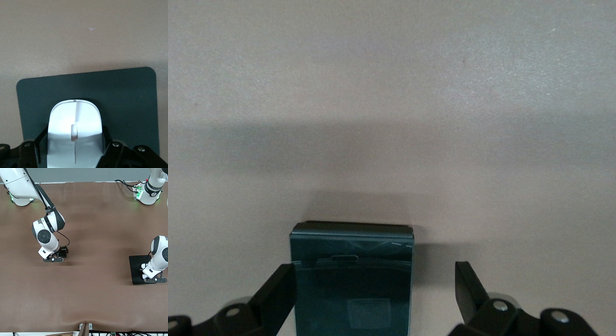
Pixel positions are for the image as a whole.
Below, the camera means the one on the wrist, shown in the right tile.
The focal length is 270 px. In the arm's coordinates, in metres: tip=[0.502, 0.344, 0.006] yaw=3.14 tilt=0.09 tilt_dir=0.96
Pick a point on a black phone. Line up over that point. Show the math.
Black phone: pixel (353, 280)
Going straight down, the gripper lands at: (376, 267)
Offset right in the image ≈ -0.010 m
Offset up in the image ≈ 0.004 m
Image right, in the arm's axes = (cos(yaw), sin(yaw)) = (cos(3.14), sin(3.14)) = (-1.000, 0.002)
Image up, in the arm's axes = (-sin(yaw), cos(yaw)) = (-0.002, -1.000)
Move = offset right × image right + offset up × image up = -0.010 × (-1.000, 0.002) + 0.004 × (-0.002, -1.000) = (0.010, -0.004) m
Target = tip + move = (0.502, 0.344) + (0.010, -0.004) = (0.512, 0.340) m
Length of the move = √(0.010² + (-0.004)²) = 0.011 m
Lined up to begin with (within 0.02 m)? 0.011 < 0.02, so yes
